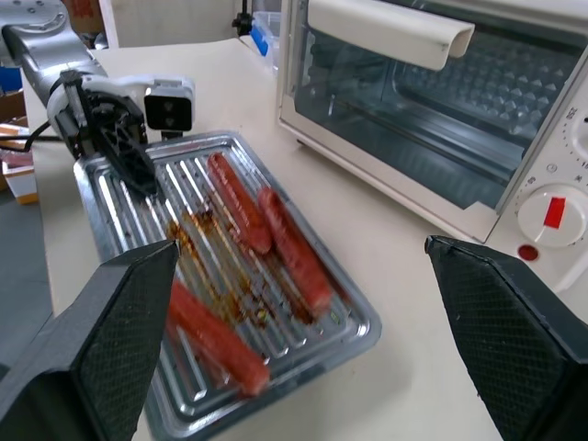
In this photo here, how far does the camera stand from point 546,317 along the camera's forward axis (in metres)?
0.062

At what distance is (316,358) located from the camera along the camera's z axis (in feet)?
0.739

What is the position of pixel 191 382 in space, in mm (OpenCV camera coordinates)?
(-55, 92, 204)

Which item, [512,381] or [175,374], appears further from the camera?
[175,374]

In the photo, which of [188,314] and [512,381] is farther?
[188,314]

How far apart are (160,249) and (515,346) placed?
0.080 meters

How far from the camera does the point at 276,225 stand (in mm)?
284

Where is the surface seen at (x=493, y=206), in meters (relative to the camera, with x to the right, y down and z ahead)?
(0.166, -0.011, 0.292)

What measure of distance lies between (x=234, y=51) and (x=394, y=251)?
58.0 centimetres

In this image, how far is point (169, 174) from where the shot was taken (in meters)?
0.319

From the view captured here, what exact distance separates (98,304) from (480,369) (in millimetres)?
78

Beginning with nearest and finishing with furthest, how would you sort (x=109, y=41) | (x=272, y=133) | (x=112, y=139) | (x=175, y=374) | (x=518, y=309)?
(x=518, y=309) → (x=175, y=374) → (x=112, y=139) → (x=272, y=133) → (x=109, y=41)

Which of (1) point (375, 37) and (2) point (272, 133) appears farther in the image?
(2) point (272, 133)

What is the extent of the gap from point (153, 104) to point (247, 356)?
23.9 centimetres

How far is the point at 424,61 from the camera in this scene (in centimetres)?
24.3

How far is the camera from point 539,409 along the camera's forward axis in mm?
61

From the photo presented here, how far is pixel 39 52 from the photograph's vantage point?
0.315 meters

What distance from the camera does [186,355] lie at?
0.216 m

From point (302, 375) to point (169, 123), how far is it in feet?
0.848

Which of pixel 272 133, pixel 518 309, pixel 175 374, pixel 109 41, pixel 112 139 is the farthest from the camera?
pixel 109 41

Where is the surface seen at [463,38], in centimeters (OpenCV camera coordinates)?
(11.0, -11.5, 22.6)

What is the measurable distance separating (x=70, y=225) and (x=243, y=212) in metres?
0.152

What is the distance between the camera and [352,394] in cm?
21.8
